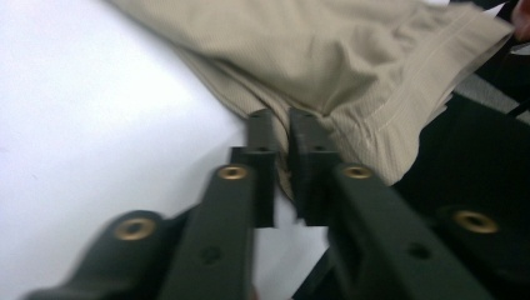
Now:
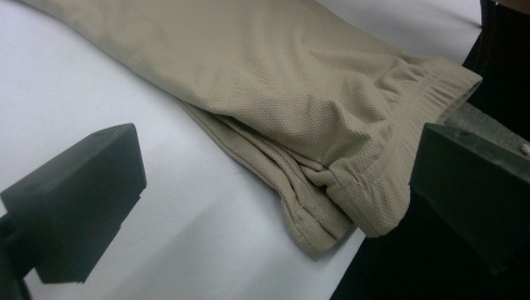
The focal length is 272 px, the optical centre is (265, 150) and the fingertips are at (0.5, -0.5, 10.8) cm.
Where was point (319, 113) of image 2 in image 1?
[322, 53]
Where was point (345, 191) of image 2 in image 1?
[345, 139]
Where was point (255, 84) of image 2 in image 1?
[254, 24]
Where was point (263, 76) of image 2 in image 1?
[263, 19]
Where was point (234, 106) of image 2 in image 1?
[229, 45]
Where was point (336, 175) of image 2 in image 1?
[337, 122]
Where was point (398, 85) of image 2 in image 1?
[416, 33]
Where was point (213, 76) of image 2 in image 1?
[208, 16]
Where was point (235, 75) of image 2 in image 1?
[233, 16]
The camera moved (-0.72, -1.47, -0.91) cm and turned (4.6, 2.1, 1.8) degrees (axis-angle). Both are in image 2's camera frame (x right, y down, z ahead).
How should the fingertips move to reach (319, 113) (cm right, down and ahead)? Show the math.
Match in image 1: (322, 53)
Lens distortion: small
Without the rotation = (322, 53) rotated by (-4.6, -2.1, -1.8) degrees = (308, 76)
Parallax in y = 76 − 113 = -37 px
Pixels from centre = 76 − 150 = -74 px
Depth = (focal length × move down − pixels from centre × move ahead) ÷ parallax = (272 × (-1.47) − (-74) × (-0.91)) ÷ (-37) = (-399.84 − 67.34) ÷ (-37) = -467.18 ÷ (-37) = 12.6 cm
Right of the camera = (x − centre x) × depth ÷ focal length = (319 − 265) × 12.6 ÷ 272 = 2.5 cm
Down from the camera = (y − centre y) × depth ÷ focal length = (113 − 150) × 12.6 ÷ 272 = -1.7 cm
Offset = (right, down, depth) − fingertips = (2.5, -1.7, 12.6) − (0.5, -0.5, 10.8) = (2.0, -1.2, 1.8) cm
Is that point where the fingertips would close? no
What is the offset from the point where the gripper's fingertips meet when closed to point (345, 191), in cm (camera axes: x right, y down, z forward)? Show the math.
Match in image 1: (345, 139)
Lens distortion: small
Without the rotation = (345, 139) rotated by (-4.6, -2.1, -1.8) degrees = (334, 159)
Parallax in y = 159 − 191 = -32 px
Pixels from centre = 159 − 150 = 9 px
Depth = (focal length × move down − pixels from centre × move ahead) ÷ parallax = (272 × (-1.47) − 9 × (-0.91)) ÷ (-32) = (-399.84 − (-8.19)) ÷ (-32) = -391.65 ÷ (-32) = 12.2 cm
Right of the camera = (x − centre x) × depth ÷ focal length = (345 − 265) × 12.2 ÷ 272 = 3.6 cm
Down from the camera = (y − centre y) × depth ÷ focal length = (191 − 150) × 12.2 ÷ 272 = 1.8 cm
Offset = (right, down, depth) − fingertips = (3.6, 1.8, 12.2) − (0.5, -0.5, 10.8) = (3.1, 2.3, 1.4) cm
Is that point where the fingertips would close? no
